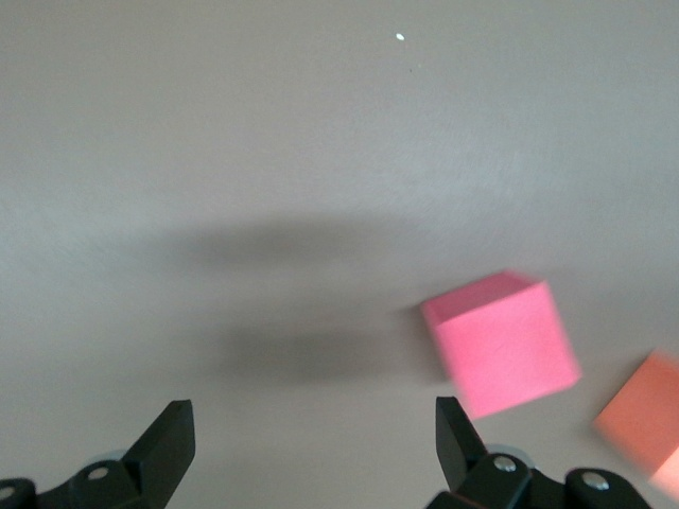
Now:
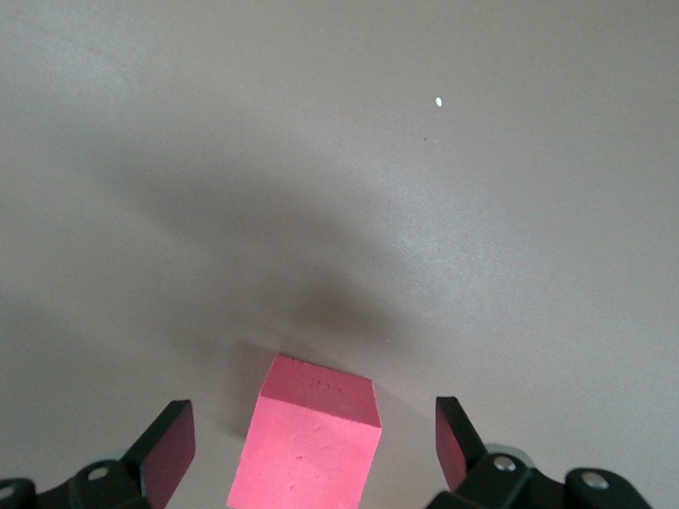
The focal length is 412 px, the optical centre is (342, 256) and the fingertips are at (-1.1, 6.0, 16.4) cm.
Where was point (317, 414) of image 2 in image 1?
[487, 308]
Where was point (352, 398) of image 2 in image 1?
[502, 285]
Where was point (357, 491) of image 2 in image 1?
[560, 340]
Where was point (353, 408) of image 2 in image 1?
[510, 288]
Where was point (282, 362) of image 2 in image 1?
[433, 301]
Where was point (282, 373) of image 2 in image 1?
[440, 306]
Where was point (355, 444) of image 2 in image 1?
[533, 308]
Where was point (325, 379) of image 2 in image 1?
[471, 290]
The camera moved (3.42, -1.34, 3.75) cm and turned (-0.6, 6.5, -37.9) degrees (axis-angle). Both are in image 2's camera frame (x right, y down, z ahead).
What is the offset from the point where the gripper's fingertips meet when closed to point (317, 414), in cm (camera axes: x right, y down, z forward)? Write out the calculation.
In image 1: (487, 308)
Lens distortion: small
With the camera's turn undone = (487, 308) rotated by (0.6, -6.5, 37.9) degrees = (381, 364)
Disparity in x = 381 - 317 = 64 px
Pixels from centre = 381 - 342 = 39 px
Depth = (focal length * move right - pixels from centre * move ahead) / disparity = (412 * 3.42 - 39 * 3.75) / 64 = (1409.04 - 146.25) / 64 = 1262.79 / 64 = 19.7 cm
Right of the camera = (x - centre x) * depth / focal length = (317 - 342) * 19.7 / 412 = -1.2 cm
Down from the camera = (y - centre y) * depth / focal length = (414 - 256) * 19.7 / 412 = 7.6 cm
From the fingertips = (right, down, depth) - fingertips = (-1.2, 7.6, 19.7) - (-1.1, 6.0, 16.4) = (-0.1, 1.6, 3.3) cm
Would closing now pinch that exact spot? no
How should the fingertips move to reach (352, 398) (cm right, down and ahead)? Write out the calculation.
In image 1: (502, 285)
Lens distortion: small
With the camera's turn undone = (502, 285) rotated by (0.6, -6.5, 37.9) degrees = (405, 355)
Disparity in x = 405 - 352 = 53 px
Pixels from centre = 405 - 342 = 63 px
Depth = (focal length * move right - pixels from centre * move ahead) / disparity = (412 * 3.42 - 63 * 3.75) / 53 = (1409.04 - 236.25) / 53 = 1172.79 / 53 = 22.1 cm
Right of the camera = (x - centre x) * depth / focal length = (352 - 342) * 22.1 / 412 = 0.5 cm
Down from the camera = (y - centre y) * depth / focal length = (398 - 256) * 22.1 / 412 = 7.6 cm
From the fingertips = (right, down, depth) - fingertips = (0.5, 7.6, 22.1) - (-1.1, 6.0, 16.4) = (1.6, 1.6, 5.7) cm
Would closing now pinch that exact spot? no
